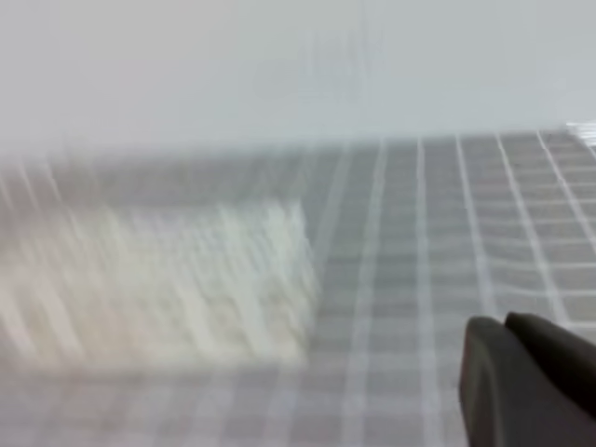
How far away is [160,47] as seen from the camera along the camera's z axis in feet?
2.57

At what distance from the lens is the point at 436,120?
2.474 feet

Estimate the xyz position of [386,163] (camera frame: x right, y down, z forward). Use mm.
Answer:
(121, -94, 697)

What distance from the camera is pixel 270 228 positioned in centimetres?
43.3

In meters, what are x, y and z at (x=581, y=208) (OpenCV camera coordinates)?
(0.274, -0.029, 0.533)

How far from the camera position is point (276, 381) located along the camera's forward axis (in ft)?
1.25

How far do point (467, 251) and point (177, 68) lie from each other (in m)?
0.50

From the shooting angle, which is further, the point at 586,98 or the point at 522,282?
the point at 586,98

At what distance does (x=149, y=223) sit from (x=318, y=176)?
26.6 centimetres

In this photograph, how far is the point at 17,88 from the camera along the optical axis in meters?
0.86

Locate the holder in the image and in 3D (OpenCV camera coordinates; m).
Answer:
(168, 279), at (-0.083, 0.028, 0.392)

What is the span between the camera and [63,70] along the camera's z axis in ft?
2.72

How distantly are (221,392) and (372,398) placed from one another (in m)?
0.10

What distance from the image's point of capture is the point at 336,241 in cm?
53.9

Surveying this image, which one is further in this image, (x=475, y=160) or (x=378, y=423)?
(x=475, y=160)

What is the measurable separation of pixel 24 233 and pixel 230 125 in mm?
391

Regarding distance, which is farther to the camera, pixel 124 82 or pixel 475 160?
pixel 124 82

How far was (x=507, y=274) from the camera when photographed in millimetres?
454
